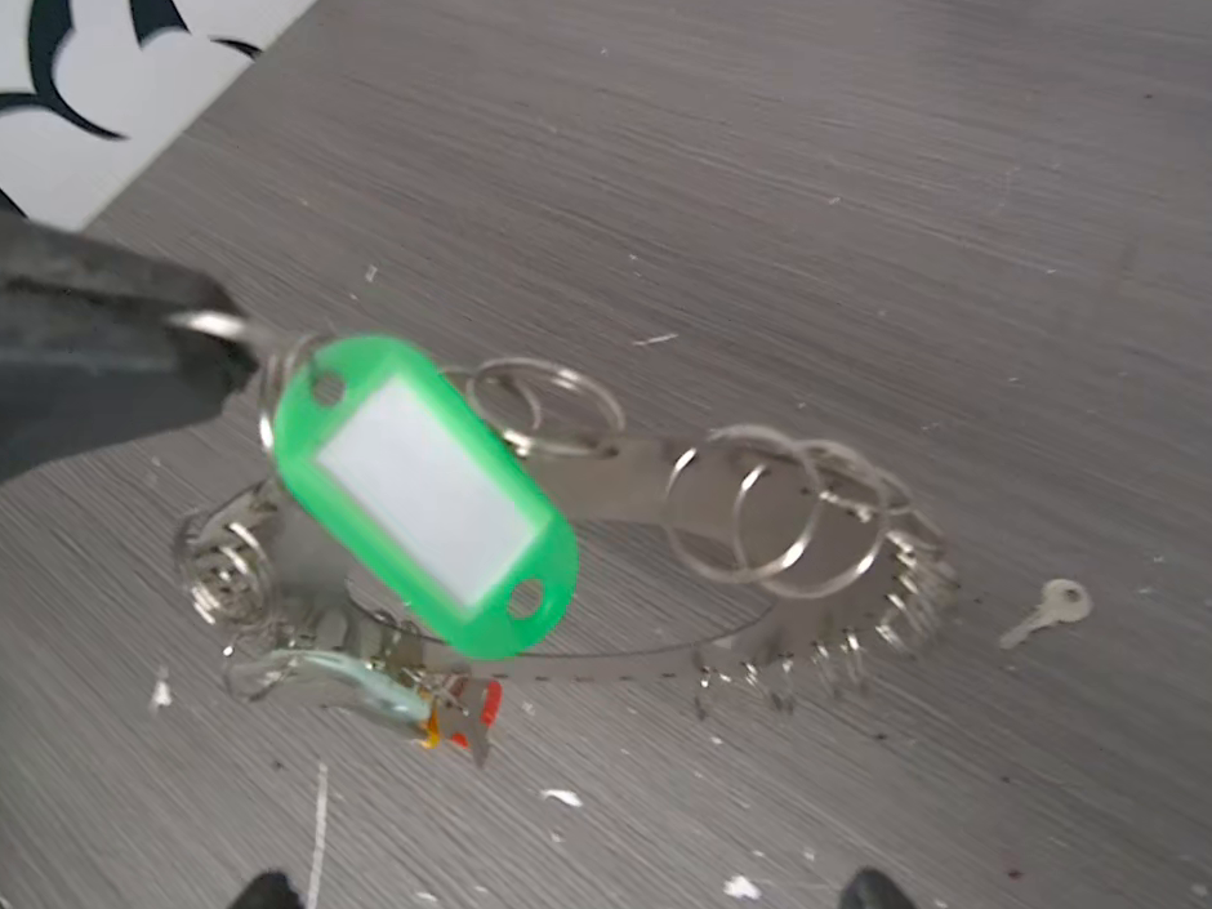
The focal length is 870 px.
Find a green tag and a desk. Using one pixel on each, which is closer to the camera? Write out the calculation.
Green tag: pixel (424, 502), depth: about 10.9 cm
Desk: pixel (1133, 237), depth: about 41.7 cm
Depths: 10.9 < 41.7
Closer: green tag
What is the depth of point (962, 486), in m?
0.38
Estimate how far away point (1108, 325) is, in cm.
39.7
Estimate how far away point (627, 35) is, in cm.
58.9
